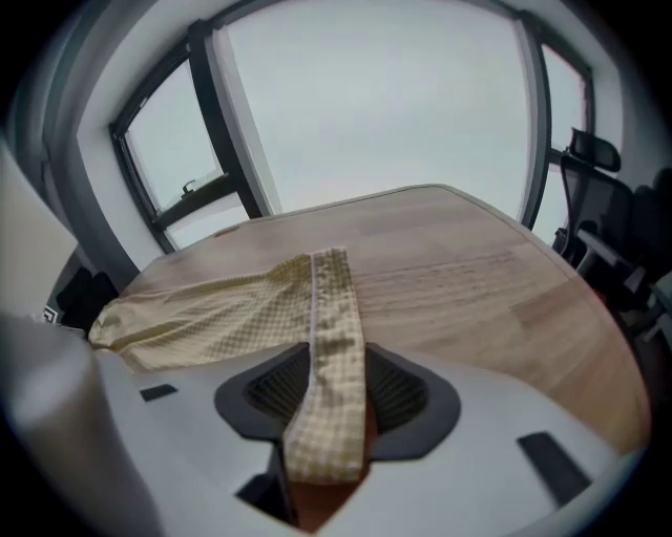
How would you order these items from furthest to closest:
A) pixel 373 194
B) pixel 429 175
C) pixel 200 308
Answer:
pixel 429 175, pixel 373 194, pixel 200 308

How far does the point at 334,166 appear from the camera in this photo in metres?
0.661

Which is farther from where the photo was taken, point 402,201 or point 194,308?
point 402,201

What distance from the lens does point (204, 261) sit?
31.6 centimetres

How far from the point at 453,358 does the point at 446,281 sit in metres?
0.074

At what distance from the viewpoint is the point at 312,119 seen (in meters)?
0.528

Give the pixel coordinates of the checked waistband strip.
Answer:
[334,305]

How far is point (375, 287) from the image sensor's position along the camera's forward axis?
0.496 feet

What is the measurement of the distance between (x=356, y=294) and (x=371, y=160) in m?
0.720

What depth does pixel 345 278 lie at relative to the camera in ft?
0.540

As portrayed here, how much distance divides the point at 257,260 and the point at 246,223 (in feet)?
0.952

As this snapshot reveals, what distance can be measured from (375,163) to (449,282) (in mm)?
712

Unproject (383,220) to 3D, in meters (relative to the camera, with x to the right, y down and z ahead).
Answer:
(0.083, -0.077, 0.259)

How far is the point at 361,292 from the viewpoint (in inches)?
5.96

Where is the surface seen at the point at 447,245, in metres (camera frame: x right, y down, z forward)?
(0.141, -0.025, 0.173)

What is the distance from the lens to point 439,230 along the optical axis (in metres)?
0.202

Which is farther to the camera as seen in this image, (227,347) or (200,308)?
(200,308)

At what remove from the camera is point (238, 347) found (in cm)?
13.2
